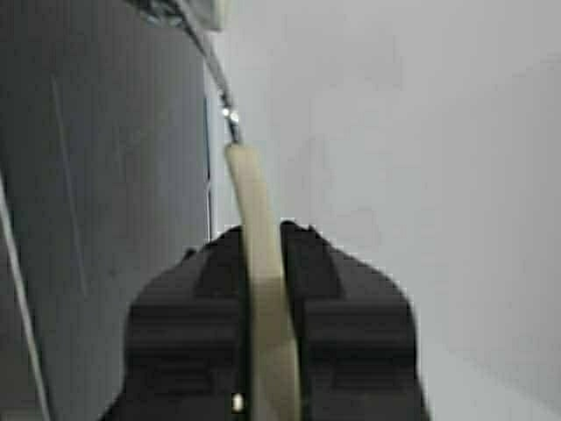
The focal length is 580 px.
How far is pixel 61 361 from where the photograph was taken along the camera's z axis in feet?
1.265

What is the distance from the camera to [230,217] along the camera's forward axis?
1093 mm

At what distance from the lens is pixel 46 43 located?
359 millimetres

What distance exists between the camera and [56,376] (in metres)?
0.381

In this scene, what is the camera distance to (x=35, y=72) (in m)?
0.338
